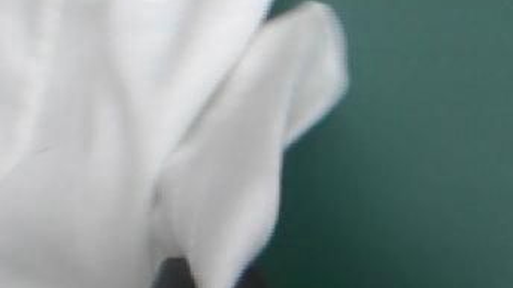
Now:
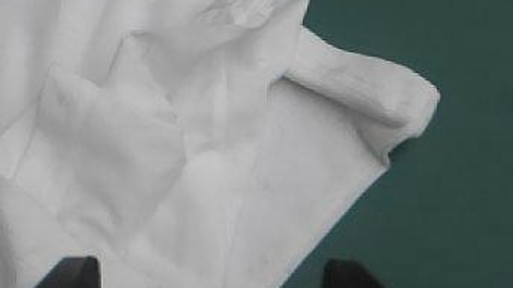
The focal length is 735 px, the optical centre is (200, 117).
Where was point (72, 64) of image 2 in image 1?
out of view
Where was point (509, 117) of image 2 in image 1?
out of view
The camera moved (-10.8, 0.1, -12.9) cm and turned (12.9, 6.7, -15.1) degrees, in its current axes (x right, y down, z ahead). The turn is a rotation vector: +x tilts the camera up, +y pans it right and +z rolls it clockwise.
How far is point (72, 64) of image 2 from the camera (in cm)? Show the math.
Same point in image 1: out of view, so can't triangulate
Estimated depth ≈ 32.4 cm
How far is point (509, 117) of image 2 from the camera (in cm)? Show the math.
Same point in image 1: out of view, so can't triangulate
Estimated depth ≈ 33.2 cm
